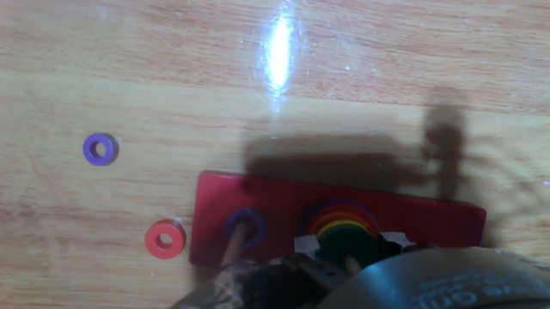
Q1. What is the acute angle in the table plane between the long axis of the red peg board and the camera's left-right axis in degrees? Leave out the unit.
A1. 0

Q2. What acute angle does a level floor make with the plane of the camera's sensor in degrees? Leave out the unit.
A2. 8

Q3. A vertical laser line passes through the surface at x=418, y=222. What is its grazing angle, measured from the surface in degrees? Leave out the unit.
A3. 88

